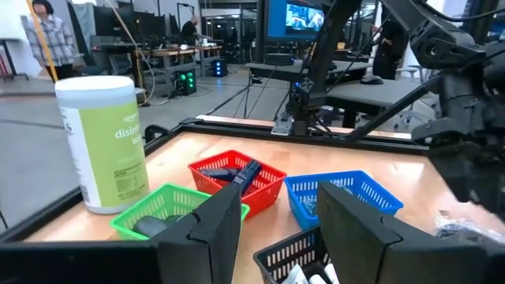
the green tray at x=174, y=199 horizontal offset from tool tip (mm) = 146 to the left
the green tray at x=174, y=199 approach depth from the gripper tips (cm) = 27.7
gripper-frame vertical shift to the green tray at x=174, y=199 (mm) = 181 down
